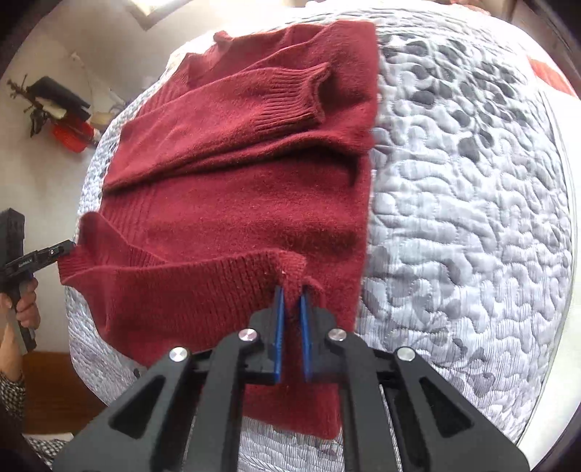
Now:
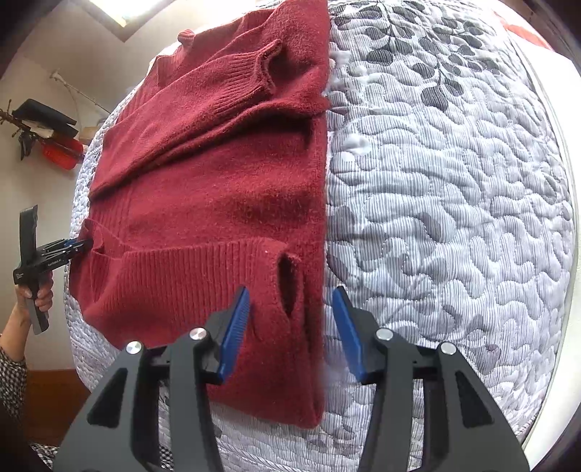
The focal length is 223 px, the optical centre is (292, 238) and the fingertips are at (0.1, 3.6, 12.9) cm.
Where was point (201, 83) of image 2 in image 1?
[239, 92]
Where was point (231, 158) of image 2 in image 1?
[272, 181]
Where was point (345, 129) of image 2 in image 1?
[387, 170]
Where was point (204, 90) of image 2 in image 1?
[242, 100]
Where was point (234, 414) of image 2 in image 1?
[249, 424]
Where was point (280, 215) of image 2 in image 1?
[323, 249]
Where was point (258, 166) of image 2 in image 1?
[301, 195]
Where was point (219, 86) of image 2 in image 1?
[260, 100]
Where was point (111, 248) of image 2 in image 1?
[126, 249]
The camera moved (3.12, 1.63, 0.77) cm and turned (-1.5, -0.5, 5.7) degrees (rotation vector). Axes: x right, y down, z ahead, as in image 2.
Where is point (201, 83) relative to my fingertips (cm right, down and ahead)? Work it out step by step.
Same point in image 1: (239, 92)
Lens distortion: too large to triangulate
Depth by eye: about 19.6 cm
Right of the camera: about -10.5 cm
Down from the camera: about -18.0 cm
Offset = (right, down, depth) - fingertips = (-10.5, -18.0, 19.6) - (0.1, 3.6, 12.9) = (-10.6, -21.6, 6.7) cm
If I closed now, would that point be between the fingertips? no
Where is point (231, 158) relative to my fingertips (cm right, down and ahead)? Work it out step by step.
Same point in image 1: (272, 181)
Lens distortion: too large to triangulate
Depth by eye: about 17.2 cm
Right of the camera: about -5.1 cm
Down from the camera: about -6.6 cm
Offset = (right, down, depth) - fingertips = (-5.1, -6.6, 17.2) - (0.1, 3.6, 12.9) = (-5.2, -10.2, 4.3) cm
If I closed now, would that point be between the fingertips? no
